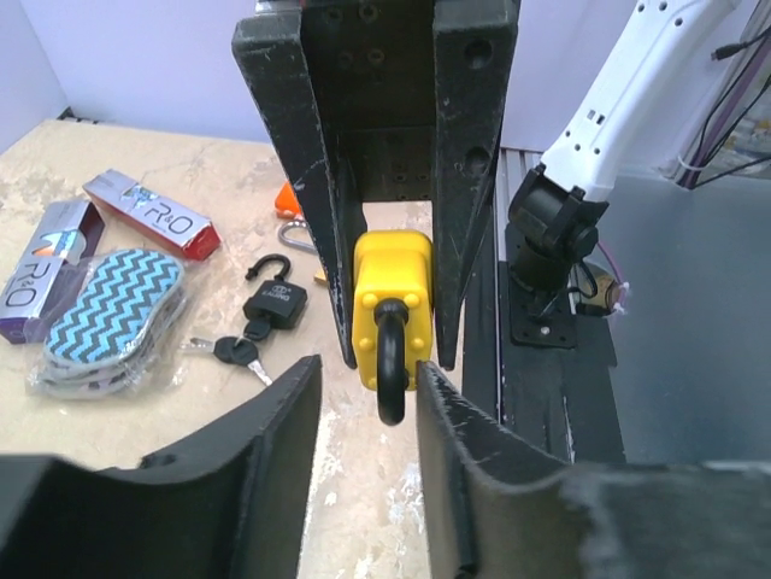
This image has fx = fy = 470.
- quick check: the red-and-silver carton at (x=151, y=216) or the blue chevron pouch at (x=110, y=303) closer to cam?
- The blue chevron pouch is nearer.
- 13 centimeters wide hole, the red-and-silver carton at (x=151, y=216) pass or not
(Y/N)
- Y
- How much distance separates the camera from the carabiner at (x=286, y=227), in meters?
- Maybe 0.619 meters.
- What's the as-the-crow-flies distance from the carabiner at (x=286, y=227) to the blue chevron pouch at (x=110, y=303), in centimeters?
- ~23.6 centimeters
